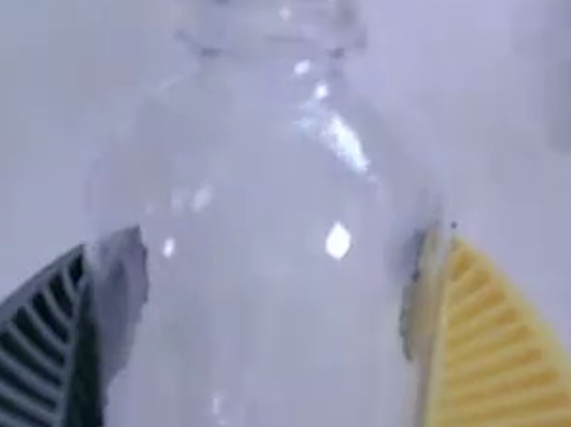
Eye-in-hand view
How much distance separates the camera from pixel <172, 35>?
around 22.6 centimeters
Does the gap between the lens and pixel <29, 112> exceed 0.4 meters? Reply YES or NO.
NO
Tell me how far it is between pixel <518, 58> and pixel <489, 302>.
around 9.8 centimeters
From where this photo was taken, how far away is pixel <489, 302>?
around 14.7 centimeters
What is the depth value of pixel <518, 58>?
around 22.4 centimeters
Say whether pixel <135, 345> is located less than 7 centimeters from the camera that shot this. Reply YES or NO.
NO
